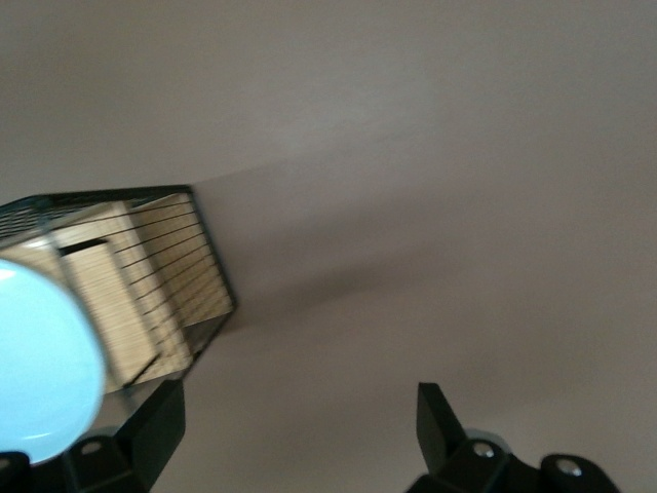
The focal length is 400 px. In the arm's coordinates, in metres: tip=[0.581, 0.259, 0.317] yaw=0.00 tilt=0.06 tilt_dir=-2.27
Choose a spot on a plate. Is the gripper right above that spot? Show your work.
Plate: at (41, 361)
Going straight down, the gripper lands at: (330, 253)
Gap right in the image ≈ -0.226 m
Gap up in the image ≈ -0.052 m
Image right, in the arm's axes = (cos(yaw), sin(yaw)) = (cos(0.00), sin(0.00)) = (1.000, 0.000)
Image up, in the arm's axes = (-sin(yaw), cos(yaw)) = (0.000, 1.000)
Move = gap right · image right + gap up · image up = -0.226 · (1.000, 0.000) + (-0.052) · (0.000, 1.000) = (-0.226, -0.052) m
Target = tip + move = (0.581, 0.259) + (-0.226, -0.052) = (0.355, 0.207) m
Length of the move = √((-0.226)² + (-0.052)²) = 0.232 m
Lined up (within 0.02 m)? 0.232 ≥ 0.02, so no
